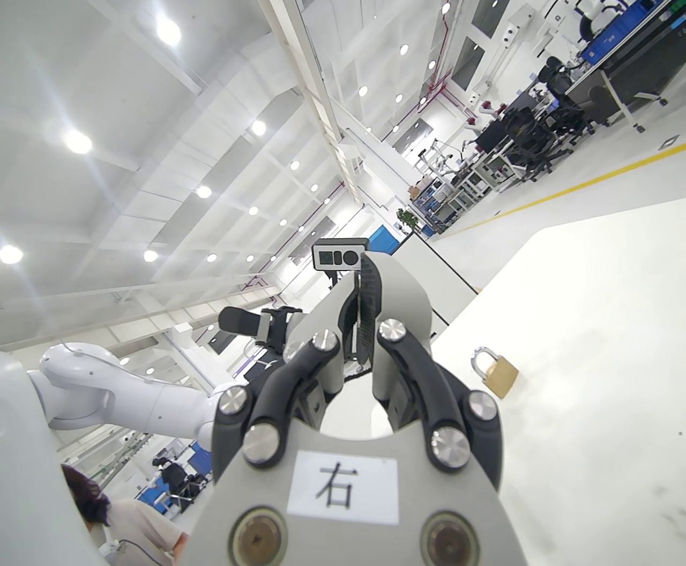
From where the picture was taken, the white table at <589, 321> is about 0.9 feet away.
The brass padlock at <502, 378> lies at a distance from the white table at <589, 321> of about 0.4 feet.
The depth gap between the point at <539, 60> and the farther point at <397, 69> is 3.4 feet.
The distance from the camera to the brass padlock at <502, 378> is 1.1 feet.
The estimated distance from the point at <150, 59> to the point at <289, 253> is 17.0 feet.
Comparing the point at <569, 212> and the point at <601, 422>, the smaller distance from the camera belongs to the point at <601, 422>.
